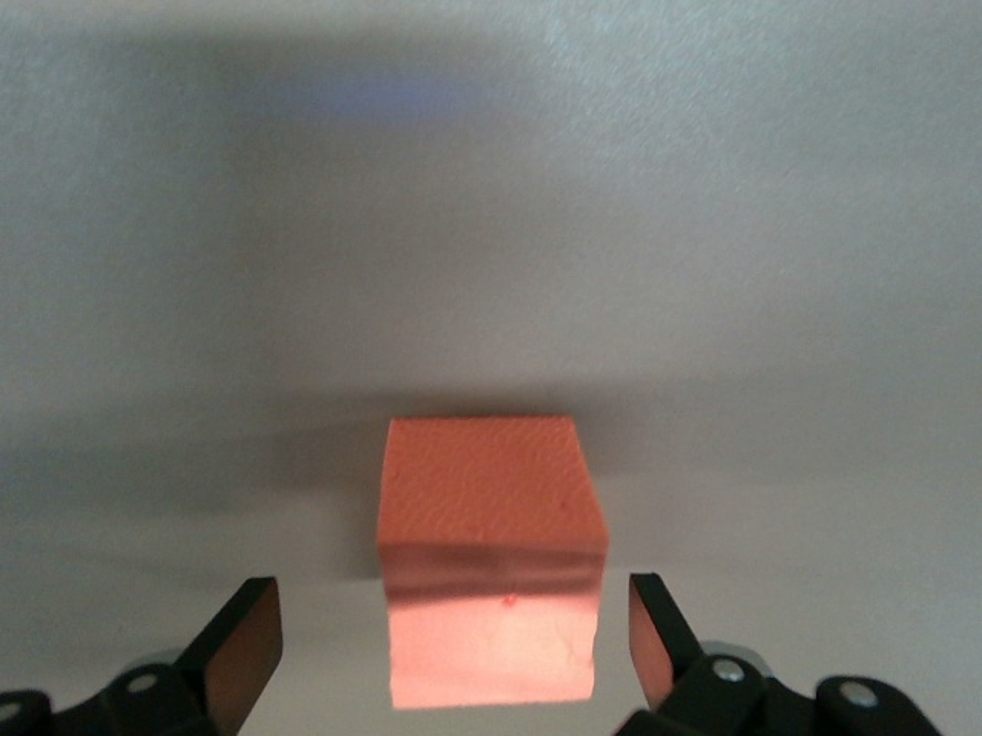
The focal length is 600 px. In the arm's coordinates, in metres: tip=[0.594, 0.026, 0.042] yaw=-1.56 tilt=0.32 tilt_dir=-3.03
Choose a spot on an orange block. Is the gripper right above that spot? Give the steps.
Orange block: pixel (488, 561)
Where the gripper would land: (455, 586)
Gap right in the image ≈ 0.009 m
Gap up in the image ≈ 0.019 m
Image right, in the arm's axes = (cos(yaw), sin(yaw)) = (cos(-1.56), sin(-1.56)) = (0.011, -1.000)
Image up, in the arm's axes = (-sin(yaw), cos(yaw)) = (1.000, 0.011)
Move = gap right × image right + gap up × image up = 0.009 × (0.011, -1.000) + 0.019 × (1.000, 0.011) = (0.019, -0.009) m
Target = tip + move = (0.594, 0.026) + (0.019, -0.009) = (0.613, 0.017) m
Length of the move = √(0.019² + (-0.009)²) = 0.021 m
Lined up (within 0.02 m)? 0.021 ≥ 0.02, so no
